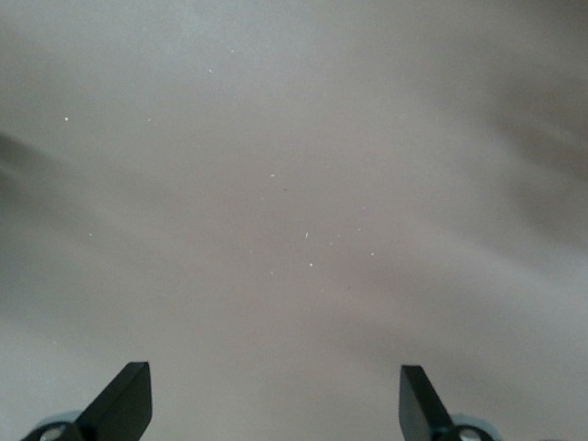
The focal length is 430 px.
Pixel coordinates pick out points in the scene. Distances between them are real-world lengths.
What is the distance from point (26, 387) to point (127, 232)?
11.43 inches

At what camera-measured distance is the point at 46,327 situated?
23.35 inches

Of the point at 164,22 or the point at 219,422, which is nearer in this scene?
the point at 164,22

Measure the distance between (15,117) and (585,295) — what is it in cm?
73.9

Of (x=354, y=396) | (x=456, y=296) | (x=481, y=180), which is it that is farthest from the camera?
(x=354, y=396)

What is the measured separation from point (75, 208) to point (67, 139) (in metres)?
0.088

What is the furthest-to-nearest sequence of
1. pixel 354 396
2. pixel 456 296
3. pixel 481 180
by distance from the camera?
1. pixel 354 396
2. pixel 456 296
3. pixel 481 180

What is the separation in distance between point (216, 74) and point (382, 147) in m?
0.212

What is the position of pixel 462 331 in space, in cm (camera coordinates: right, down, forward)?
(21.4, 14.2, 53.1)

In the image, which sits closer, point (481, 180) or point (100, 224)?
point (481, 180)

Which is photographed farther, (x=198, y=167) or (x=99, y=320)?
(x=99, y=320)

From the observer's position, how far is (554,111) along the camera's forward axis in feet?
1.531

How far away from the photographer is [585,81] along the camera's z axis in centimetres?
45.7

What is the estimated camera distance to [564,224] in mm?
490

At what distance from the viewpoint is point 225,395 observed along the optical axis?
1.921 feet

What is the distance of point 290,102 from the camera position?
496 millimetres

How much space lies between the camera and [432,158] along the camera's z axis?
1.613 ft

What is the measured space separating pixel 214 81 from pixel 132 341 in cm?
36.2

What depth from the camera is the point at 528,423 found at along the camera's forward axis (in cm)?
54.7

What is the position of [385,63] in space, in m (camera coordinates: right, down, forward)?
(0.104, -0.178, 0.476)

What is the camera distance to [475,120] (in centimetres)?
47.8

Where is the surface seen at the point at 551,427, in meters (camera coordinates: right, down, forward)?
(0.340, 0.274, 0.544)

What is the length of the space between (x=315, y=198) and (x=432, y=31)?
0.229 m
